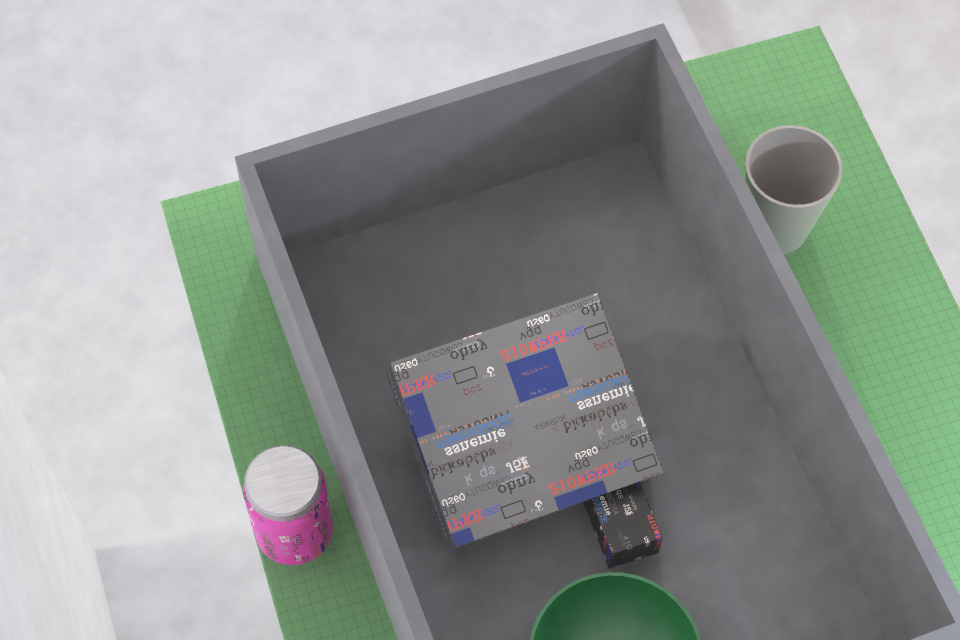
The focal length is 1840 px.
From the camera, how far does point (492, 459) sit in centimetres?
155.0

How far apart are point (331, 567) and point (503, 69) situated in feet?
4.502

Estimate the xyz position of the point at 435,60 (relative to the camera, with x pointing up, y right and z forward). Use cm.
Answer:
(39.8, -6.8, 281.5)

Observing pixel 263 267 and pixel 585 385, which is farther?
pixel 263 267

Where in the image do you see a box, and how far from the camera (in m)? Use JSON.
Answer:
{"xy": [522, 421], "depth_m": 1.558}

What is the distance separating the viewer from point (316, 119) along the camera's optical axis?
2765 mm

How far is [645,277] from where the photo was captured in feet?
5.613

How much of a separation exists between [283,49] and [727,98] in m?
1.170

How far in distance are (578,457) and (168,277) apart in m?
1.219

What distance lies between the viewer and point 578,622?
1.551 m

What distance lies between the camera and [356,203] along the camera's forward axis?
1687 millimetres

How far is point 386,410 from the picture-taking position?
1648 mm

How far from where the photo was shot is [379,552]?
4.720ft

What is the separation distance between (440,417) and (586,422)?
125 mm

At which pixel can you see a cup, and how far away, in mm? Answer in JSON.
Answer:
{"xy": [792, 179], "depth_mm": 1719}

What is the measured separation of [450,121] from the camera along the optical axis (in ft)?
5.330

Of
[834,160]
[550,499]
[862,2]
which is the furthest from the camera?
[862,2]

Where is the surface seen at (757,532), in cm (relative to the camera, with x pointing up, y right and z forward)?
(-18.5, 24.1, 159.7)

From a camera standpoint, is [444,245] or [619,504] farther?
[444,245]
